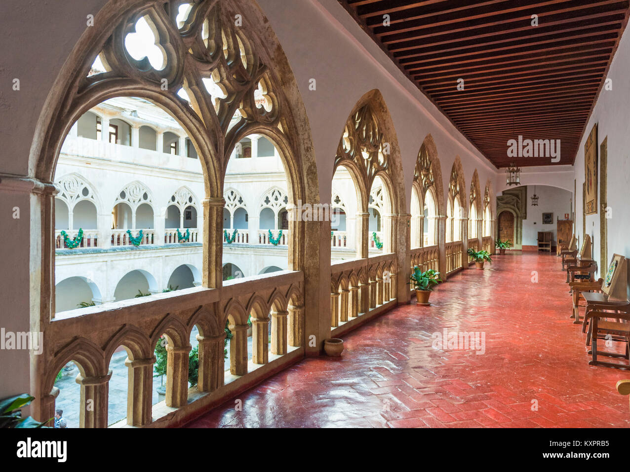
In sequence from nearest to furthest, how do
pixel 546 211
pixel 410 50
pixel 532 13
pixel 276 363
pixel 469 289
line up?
pixel 276 363 → pixel 532 13 → pixel 410 50 → pixel 469 289 → pixel 546 211

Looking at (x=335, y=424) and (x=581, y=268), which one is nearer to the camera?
(x=335, y=424)

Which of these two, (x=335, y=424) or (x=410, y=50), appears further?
(x=410, y=50)

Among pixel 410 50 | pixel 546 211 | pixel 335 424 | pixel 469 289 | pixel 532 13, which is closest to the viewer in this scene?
pixel 335 424

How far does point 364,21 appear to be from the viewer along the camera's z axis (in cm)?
566

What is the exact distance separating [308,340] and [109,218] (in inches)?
542

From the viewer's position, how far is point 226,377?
3840mm

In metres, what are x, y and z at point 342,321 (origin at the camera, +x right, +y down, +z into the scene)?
(0.39, 1.19, 5.92)

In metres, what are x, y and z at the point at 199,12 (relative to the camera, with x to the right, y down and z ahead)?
(-0.92, -1.78, 3.39)

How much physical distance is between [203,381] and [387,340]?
281cm

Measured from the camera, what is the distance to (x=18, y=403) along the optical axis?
73.5 inches

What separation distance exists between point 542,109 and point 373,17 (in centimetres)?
646

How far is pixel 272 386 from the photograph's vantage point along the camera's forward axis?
396cm

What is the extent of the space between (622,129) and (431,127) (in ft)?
14.2

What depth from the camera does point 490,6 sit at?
5343mm

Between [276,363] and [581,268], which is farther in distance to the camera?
[581,268]

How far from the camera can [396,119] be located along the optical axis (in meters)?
7.44

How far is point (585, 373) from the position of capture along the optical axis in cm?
436

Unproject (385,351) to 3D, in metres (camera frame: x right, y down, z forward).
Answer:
(0.84, 1.37, 5.06)

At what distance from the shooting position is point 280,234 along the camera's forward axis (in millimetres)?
19274

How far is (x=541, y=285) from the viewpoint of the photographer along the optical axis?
10.5 metres

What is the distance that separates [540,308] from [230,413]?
6.31m

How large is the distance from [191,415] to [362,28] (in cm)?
506
